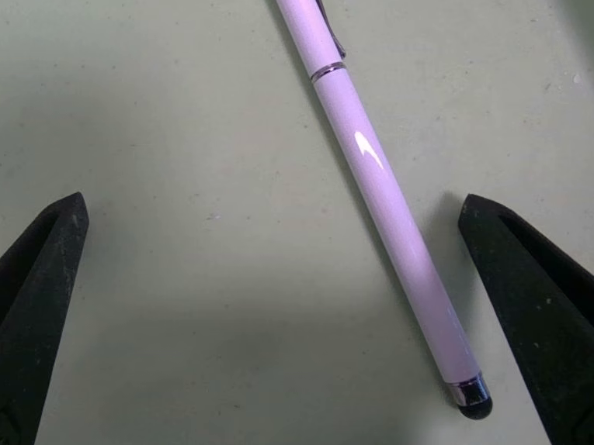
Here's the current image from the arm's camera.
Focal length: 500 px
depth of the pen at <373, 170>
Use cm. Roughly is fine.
Estimated at 13 cm.
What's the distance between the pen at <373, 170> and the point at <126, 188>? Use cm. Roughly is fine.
I'd say 6 cm.
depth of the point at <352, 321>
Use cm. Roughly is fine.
I'd say 13 cm.
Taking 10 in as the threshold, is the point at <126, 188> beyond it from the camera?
No
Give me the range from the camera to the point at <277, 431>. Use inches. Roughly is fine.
It's 5 in away.
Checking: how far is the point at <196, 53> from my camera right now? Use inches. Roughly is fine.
I'd estimate 5 in.
